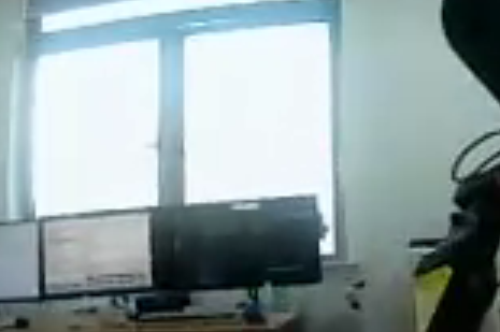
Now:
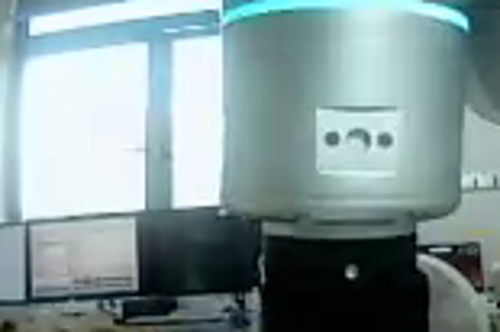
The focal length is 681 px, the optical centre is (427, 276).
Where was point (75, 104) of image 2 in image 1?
[87, 101]
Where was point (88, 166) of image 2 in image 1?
[100, 162]
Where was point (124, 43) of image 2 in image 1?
[135, 40]
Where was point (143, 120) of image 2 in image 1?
[155, 117]
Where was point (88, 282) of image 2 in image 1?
[101, 278]
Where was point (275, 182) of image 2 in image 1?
moved
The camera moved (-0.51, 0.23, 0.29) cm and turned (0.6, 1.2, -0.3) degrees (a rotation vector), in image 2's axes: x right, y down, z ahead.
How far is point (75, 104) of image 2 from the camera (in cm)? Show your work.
In image 1: (87, 101)
Lens distortion: too large to triangulate
Depth ≈ 285.4 cm
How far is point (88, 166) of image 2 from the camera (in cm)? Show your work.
In image 1: (100, 162)
Lens distortion: too large to triangulate
Depth ≈ 286.2 cm
